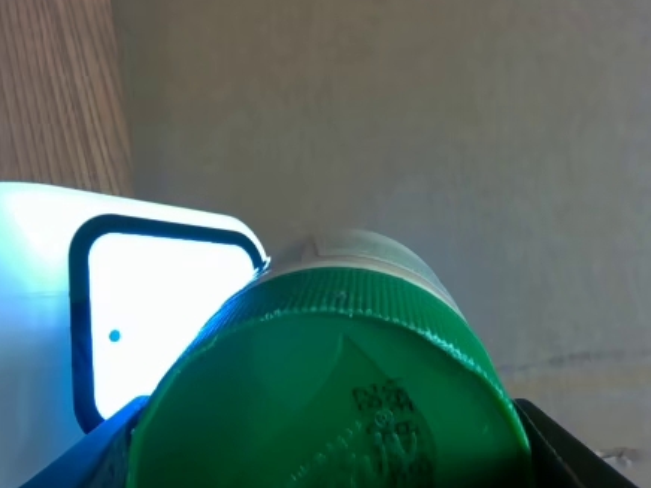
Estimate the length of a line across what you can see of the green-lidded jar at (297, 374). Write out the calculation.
Real size: about 4.8 cm
Edge pixels: (167, 374), (496, 374)
Apparent size = 496 - 167 = 329 px
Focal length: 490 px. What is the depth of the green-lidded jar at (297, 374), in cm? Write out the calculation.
Depth = focal length * real size / apparent size = 490 * 4.8 / 329 = 7.1 cm
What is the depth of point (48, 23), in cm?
24.4
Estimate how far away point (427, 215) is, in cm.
24.3
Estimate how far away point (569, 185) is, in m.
0.22
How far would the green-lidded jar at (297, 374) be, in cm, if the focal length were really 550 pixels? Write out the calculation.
Depth = focal length * real size / apparent size = 550 * 4.8 / 329 = 8.0 cm
